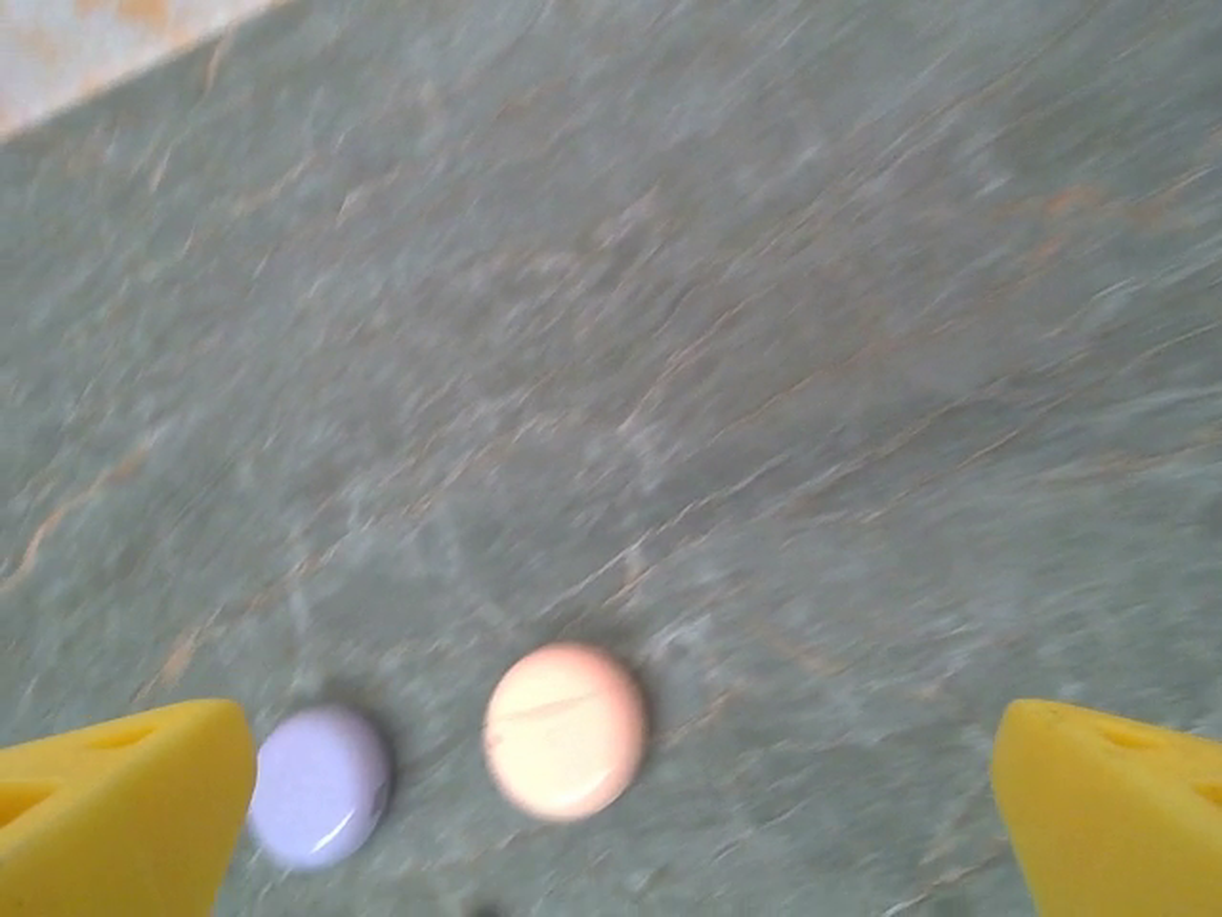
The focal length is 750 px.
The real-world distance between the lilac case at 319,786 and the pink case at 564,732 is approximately 3 in.
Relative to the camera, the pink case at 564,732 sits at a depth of 9 in.
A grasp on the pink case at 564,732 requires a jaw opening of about 2 in.
